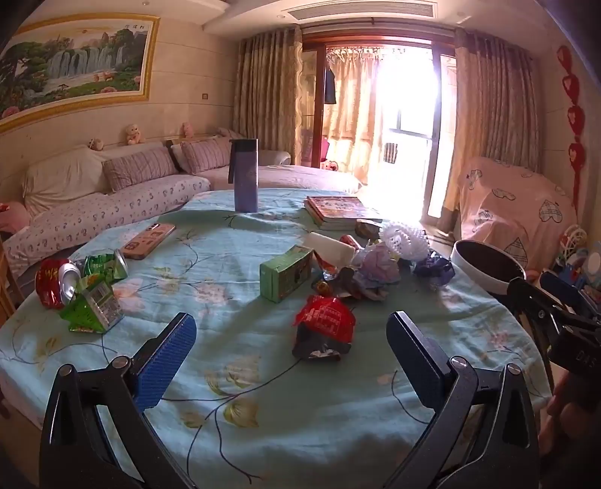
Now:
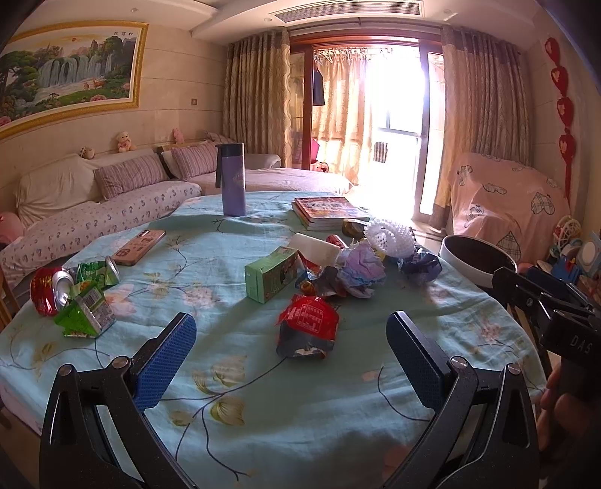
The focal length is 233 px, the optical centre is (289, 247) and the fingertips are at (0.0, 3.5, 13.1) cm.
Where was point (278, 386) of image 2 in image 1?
[293, 388]
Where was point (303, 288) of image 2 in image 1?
[319, 288]
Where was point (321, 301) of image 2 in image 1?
[339, 303]
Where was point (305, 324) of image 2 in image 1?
[323, 326]
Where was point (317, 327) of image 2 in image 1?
[334, 329]
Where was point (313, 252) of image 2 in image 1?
[327, 252]
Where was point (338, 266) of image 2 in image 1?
[354, 267]
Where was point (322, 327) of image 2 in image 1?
[340, 329]
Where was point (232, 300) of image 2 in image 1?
[245, 299]
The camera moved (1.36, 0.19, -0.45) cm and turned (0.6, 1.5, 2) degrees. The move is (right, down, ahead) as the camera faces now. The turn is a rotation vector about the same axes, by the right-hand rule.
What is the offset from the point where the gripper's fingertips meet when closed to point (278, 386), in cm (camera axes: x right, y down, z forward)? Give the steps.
Same point in image 1: (293, 388)
Lens distortion: too large to triangulate
Estimated depth: about 18.6 cm
Right of the camera: about -1.0 cm
Down from the camera: about 12.8 cm
From the fingertips = (right, down, depth) - fingertips = (-1.0, 12.8, 18.6) - (0.0, 3.5, 13.1) = (-1.0, 9.3, 5.5) cm
Between the fingers? no
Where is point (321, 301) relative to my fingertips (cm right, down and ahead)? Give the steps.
Same point in image 1: (339, 303)
Lens distortion: too large to triangulate
Estimated depth: about 23.2 cm
Right of the camera: about 3.3 cm
Down from the camera: about 5.6 cm
From the fingertips = (right, down, depth) - fingertips = (3.3, 5.6, 23.2) - (0.0, 3.5, 13.1) = (3.3, 2.1, 10.1) cm
Between the fingers? no
